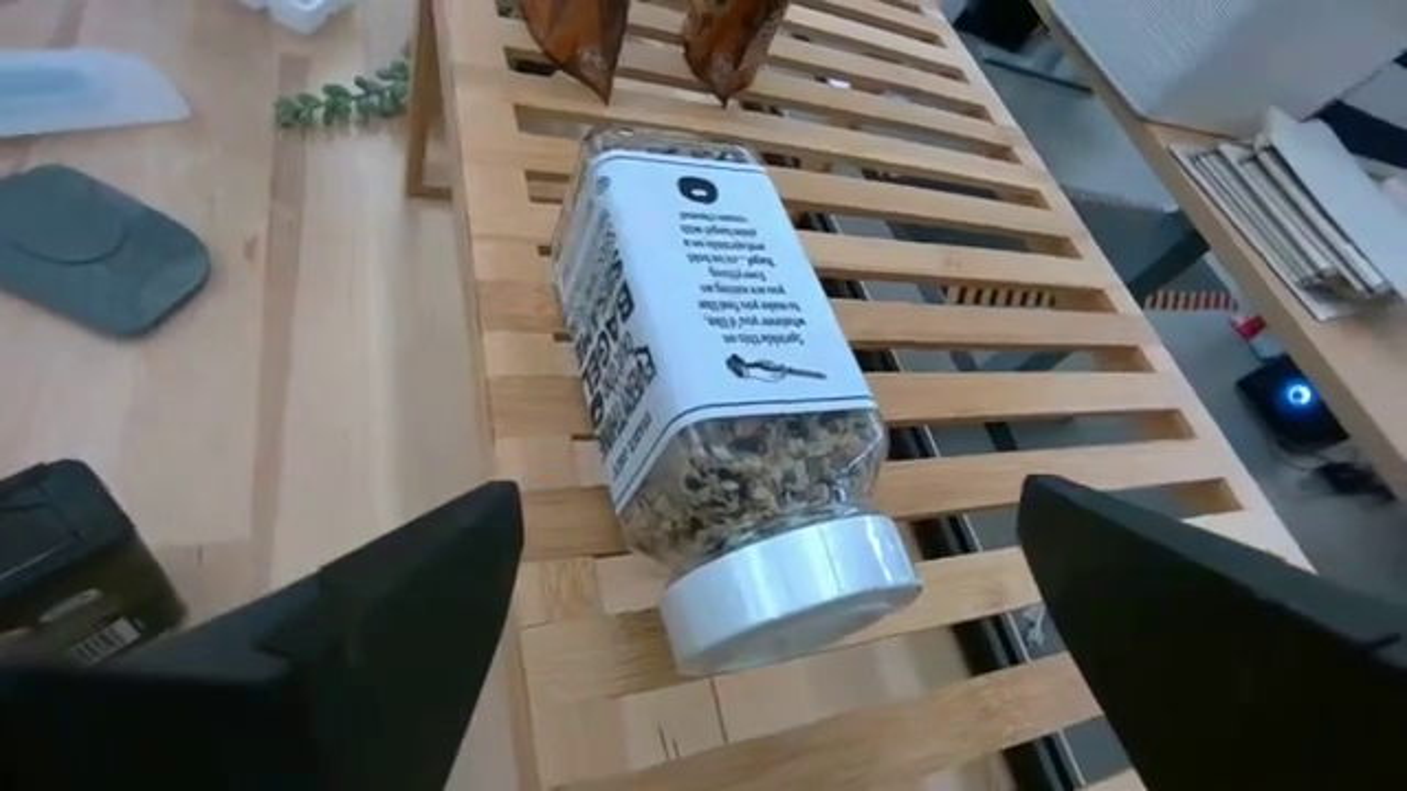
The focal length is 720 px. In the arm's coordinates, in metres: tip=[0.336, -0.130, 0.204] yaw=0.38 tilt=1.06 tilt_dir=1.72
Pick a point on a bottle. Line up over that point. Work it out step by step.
Bottle: at (717, 436)
Spot straight below the gripper: (755, 535)
Gap right in the image ≈ -0.008 m
Gap up in the image ≈ 0.014 m
Image right, in the arm's axes = (cos(yaw), sin(yaw)) = (cos(0.38), sin(0.38)) = (0.929, 0.371)
Image up, in the arm's axes = (-sin(yaw), cos(yaw)) = (-0.371, 0.929)
Move = gap right * image right + gap up * image up = -0.008 * (0.929, 0.371) + 0.014 * (-0.371, 0.929) = (-0.013, 0.010) m
Target = tip + move = (0.336, -0.130) + (-0.013, 0.010) = (0.323, -0.120) m
Length of the move = sqrt((-0.013)^2 + 0.010^2) = 0.016 m
Already lined up (within 0.02 m)? 0.016 < 0.02, so yes
